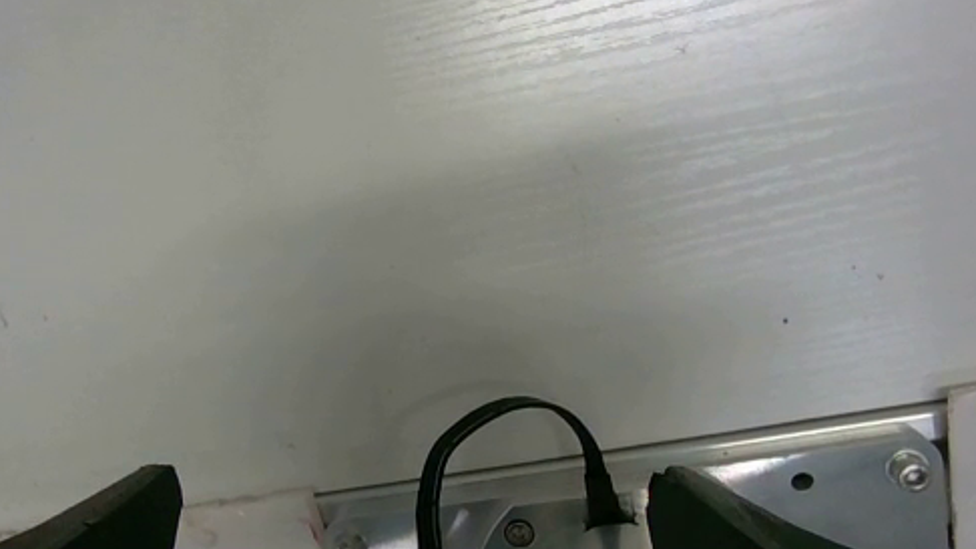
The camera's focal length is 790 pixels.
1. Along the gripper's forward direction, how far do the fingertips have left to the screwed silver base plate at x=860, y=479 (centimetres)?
Looks like 3.9cm.
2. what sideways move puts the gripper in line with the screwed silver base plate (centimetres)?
Roughly 12.7cm right.
